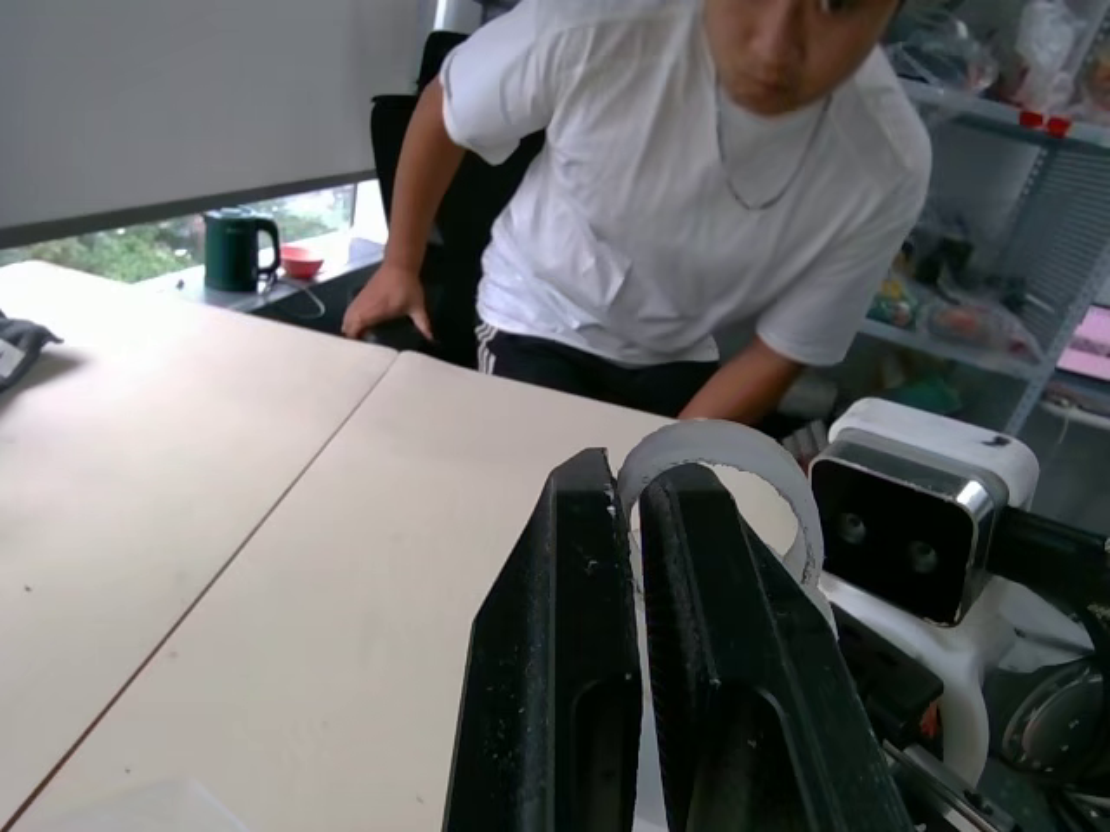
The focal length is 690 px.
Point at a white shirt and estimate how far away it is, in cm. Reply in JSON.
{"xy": [626, 252], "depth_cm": 79.4}
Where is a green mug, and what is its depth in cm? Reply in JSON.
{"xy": [233, 229], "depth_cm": 132.6}
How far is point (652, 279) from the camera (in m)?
0.811
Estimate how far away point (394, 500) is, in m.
0.467
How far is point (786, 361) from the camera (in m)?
0.846
